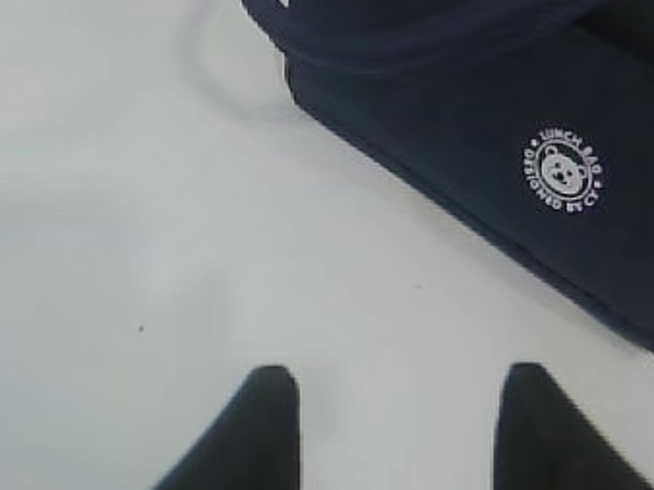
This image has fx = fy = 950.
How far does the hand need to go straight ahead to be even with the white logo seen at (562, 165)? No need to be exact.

~0.26 m

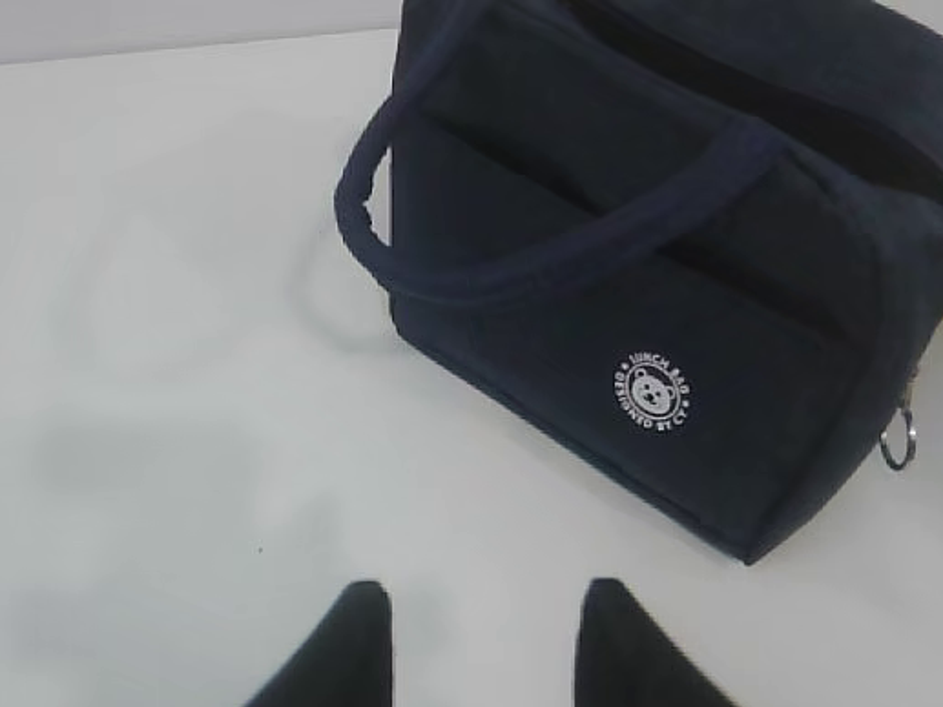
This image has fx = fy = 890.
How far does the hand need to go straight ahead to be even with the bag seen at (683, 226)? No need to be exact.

~0.21 m

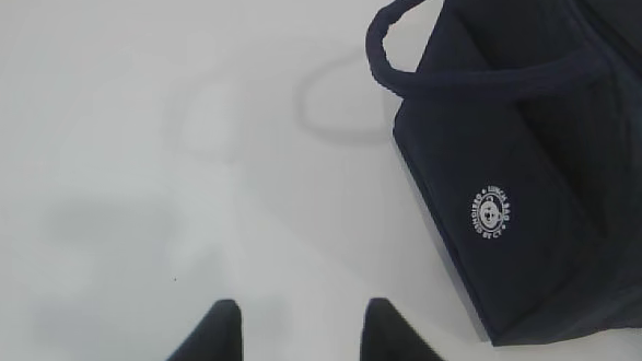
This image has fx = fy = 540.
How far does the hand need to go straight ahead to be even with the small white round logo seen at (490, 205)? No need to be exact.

~0.22 m

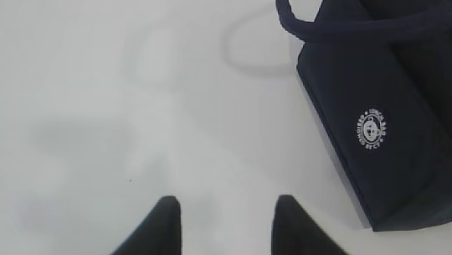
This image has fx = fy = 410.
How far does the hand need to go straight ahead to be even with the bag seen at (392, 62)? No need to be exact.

~0.20 m

